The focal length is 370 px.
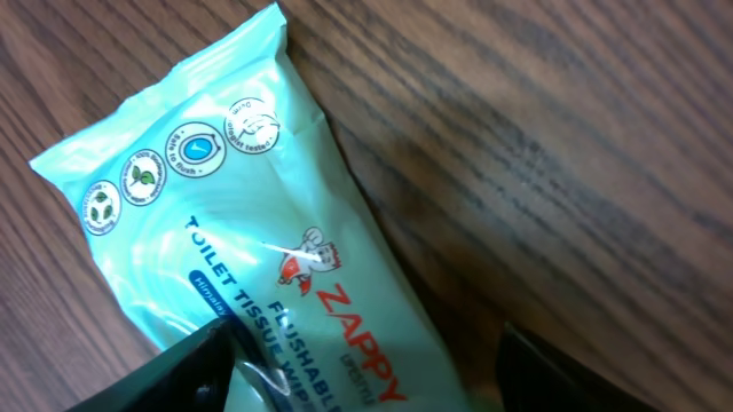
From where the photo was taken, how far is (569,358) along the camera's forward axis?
71mm

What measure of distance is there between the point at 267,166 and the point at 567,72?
0.085m

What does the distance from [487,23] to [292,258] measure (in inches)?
3.30

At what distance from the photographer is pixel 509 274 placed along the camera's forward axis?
0.347ft

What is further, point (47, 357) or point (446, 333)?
point (47, 357)

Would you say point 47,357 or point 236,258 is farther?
point 47,357

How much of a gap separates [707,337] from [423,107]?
9.9cm

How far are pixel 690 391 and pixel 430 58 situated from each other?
0.381 feet

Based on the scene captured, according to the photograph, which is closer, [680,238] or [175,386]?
[175,386]

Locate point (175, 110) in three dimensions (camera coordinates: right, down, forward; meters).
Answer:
(-0.051, -0.025, 0.100)

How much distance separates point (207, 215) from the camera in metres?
0.090

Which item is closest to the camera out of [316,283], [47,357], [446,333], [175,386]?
[175,386]

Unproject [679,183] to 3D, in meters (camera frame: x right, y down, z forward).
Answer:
(0.085, -0.006, 0.099)

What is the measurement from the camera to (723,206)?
0.097 m

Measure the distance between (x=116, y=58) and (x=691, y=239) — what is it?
0.180 m

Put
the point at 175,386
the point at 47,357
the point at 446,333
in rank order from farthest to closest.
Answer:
the point at 47,357
the point at 446,333
the point at 175,386

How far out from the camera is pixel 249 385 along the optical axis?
0.309ft

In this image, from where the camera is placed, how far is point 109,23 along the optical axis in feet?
0.397

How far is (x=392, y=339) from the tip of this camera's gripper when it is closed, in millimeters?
9

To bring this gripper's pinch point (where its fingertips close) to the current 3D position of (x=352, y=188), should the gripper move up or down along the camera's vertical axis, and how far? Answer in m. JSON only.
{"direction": "up", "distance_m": 0.039}

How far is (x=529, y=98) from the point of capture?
0.339ft

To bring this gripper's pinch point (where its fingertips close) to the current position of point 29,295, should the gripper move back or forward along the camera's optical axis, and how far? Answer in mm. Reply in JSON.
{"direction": "forward", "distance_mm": 35}

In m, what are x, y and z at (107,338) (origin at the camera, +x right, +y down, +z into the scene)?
(-0.087, 0.046, 0.126)

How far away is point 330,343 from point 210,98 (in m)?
0.069

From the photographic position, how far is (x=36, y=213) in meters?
0.128

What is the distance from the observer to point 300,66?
0.112m

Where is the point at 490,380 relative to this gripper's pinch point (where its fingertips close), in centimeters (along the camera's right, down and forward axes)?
(3.7, 1.7, 1.3)
